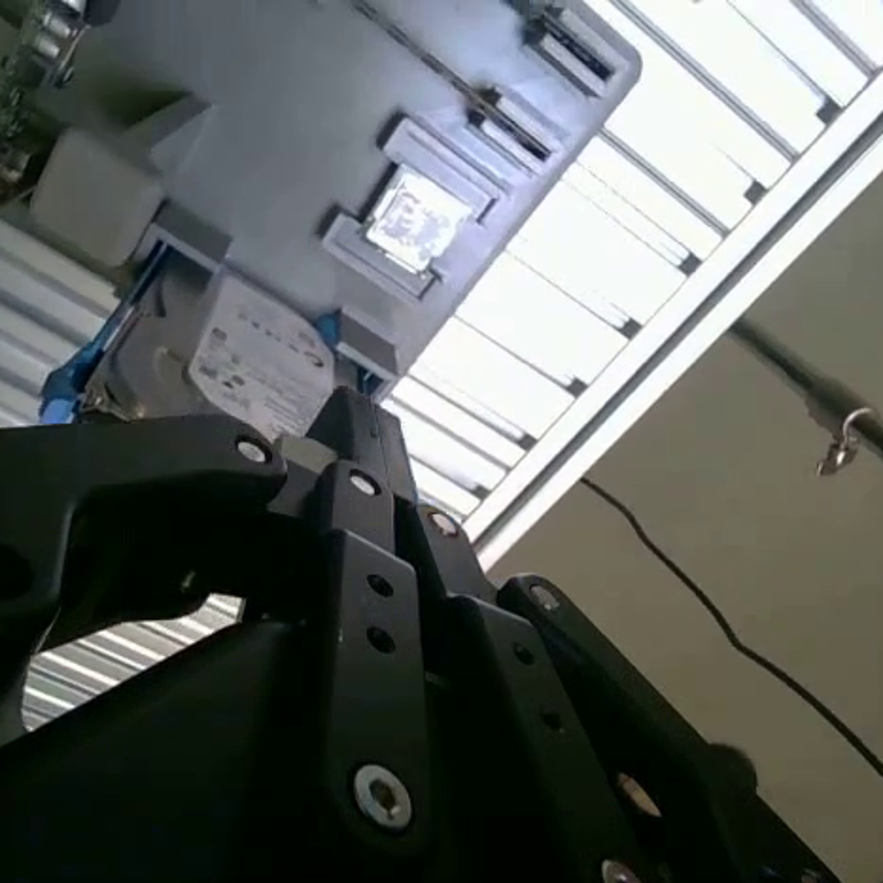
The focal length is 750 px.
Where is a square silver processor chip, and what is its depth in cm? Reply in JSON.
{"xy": [418, 218], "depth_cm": 32.5}
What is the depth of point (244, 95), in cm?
30.9
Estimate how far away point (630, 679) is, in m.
0.103
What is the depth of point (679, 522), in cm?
143.3
